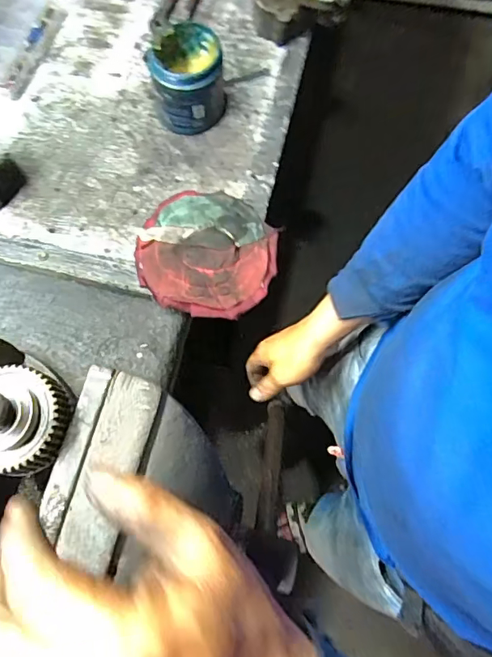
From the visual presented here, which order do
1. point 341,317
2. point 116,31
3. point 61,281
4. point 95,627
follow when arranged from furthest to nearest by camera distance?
point 116,31
point 61,281
point 341,317
point 95,627

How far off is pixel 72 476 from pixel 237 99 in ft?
1.859

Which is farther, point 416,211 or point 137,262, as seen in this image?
point 137,262

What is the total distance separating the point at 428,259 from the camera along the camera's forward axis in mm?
485

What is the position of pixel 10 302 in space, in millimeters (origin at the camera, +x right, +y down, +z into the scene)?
(-309, -34, 598)

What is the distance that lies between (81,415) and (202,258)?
32.4 cm

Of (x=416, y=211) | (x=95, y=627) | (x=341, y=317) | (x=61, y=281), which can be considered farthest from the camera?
(x=61, y=281)

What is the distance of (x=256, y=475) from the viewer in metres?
1.313

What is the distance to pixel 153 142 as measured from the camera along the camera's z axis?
25.20 inches

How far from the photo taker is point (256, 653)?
0.199 metres

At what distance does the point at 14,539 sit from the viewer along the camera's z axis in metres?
0.189

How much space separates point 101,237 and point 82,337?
0.129 metres

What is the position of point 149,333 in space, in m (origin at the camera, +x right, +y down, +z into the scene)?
(-0.124, 0.005, 0.592)

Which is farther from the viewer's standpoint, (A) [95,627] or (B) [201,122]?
(B) [201,122]

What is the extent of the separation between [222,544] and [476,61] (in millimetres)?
2029

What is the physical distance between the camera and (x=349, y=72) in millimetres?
1772

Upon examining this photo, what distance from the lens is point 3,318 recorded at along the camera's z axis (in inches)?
23.28

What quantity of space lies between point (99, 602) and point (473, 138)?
16.28 inches

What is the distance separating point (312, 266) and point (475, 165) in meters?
1.472

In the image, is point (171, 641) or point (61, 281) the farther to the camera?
point (61, 281)

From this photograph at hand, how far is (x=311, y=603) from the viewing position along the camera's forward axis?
46.17 inches

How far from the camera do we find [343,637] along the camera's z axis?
3.708ft

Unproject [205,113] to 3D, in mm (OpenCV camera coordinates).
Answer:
(-57, -278, 610)
